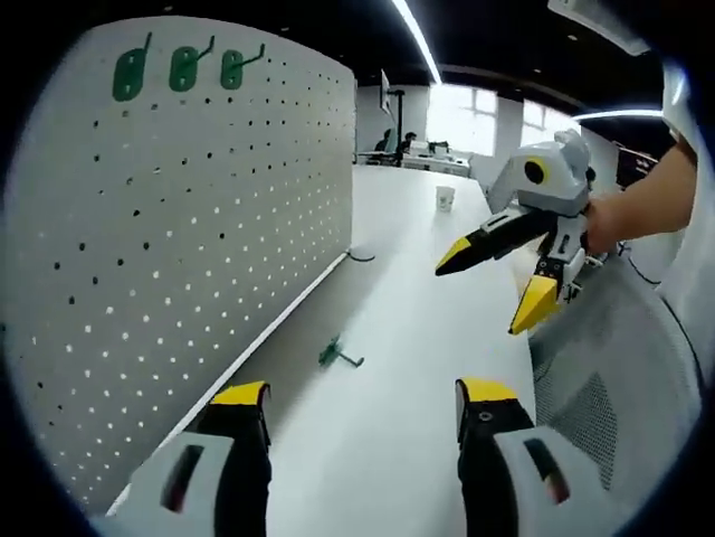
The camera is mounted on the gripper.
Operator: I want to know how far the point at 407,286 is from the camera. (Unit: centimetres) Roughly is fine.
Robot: 39 centimetres
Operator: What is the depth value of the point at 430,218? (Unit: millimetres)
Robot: 702 millimetres
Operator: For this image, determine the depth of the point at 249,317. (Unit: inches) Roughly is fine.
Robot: 10 inches
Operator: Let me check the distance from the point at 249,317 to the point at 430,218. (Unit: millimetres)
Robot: 608 millimetres
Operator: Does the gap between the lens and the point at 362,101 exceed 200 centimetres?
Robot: yes
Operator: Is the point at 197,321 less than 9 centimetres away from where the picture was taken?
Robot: no
